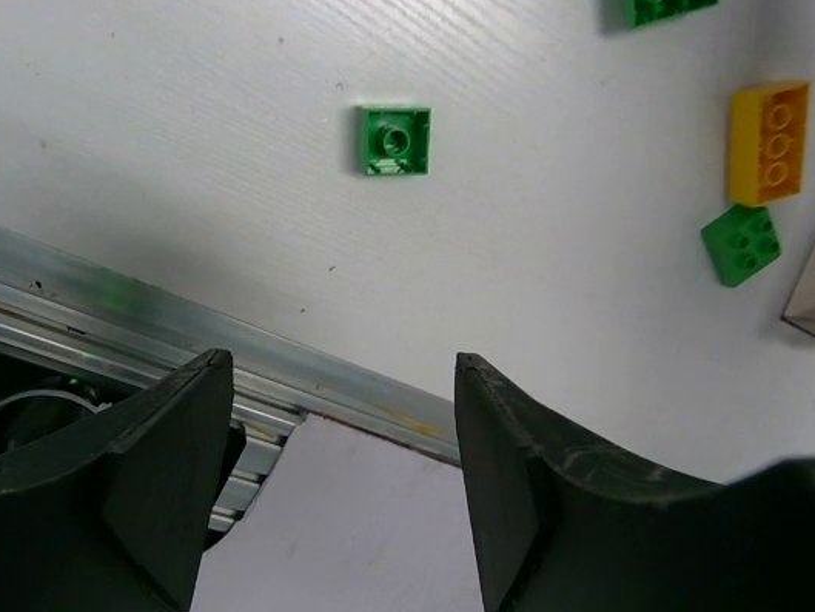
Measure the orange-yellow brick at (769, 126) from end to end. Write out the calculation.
Real size ≈ 6.7 cm
Edges: (766, 203), (771, 83)
Apparent size = √((771 - 766)² + (203 - 83)²) = 120 px
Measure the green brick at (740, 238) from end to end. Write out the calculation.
Real size ≈ 4.2 cm
Edges: (728, 210), (756, 274)
Apparent size = √((756 - 728)² + (274 - 210)²) = 70 px
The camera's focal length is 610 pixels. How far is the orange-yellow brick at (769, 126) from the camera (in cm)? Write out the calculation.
Depth = focal length · real size / apparent size = 610 · 6.7 / 120 = 34.1 cm
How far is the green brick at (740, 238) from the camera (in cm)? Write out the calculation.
Depth = focal length · real size / apparent size = 610 · 4.2 / 70 = 36.6 cm
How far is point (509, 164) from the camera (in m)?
0.328
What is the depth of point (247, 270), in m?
0.321
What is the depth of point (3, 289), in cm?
30.9
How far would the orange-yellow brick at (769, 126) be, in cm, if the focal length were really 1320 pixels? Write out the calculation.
Depth = focal length · real size / apparent size = 1320 · 6.7 / 120 = 73.7 cm
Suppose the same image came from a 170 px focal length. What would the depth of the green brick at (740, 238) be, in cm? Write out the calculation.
Depth = focal length · real size / apparent size = 170 · 4.2 / 70 = 10.2 cm
